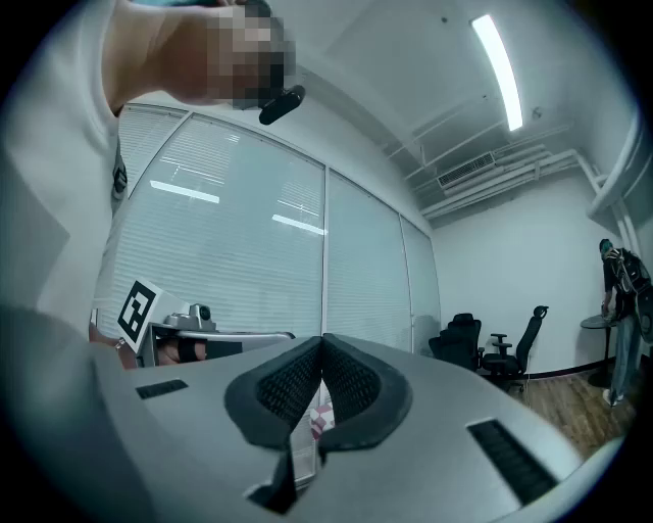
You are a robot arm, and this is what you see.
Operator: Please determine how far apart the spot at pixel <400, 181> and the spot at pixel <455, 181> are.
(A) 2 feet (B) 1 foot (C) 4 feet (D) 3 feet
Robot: D
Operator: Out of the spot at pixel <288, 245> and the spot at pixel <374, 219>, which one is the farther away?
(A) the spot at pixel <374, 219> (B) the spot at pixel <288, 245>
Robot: A
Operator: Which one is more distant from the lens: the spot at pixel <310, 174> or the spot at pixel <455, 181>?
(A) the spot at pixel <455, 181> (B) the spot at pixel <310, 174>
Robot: A
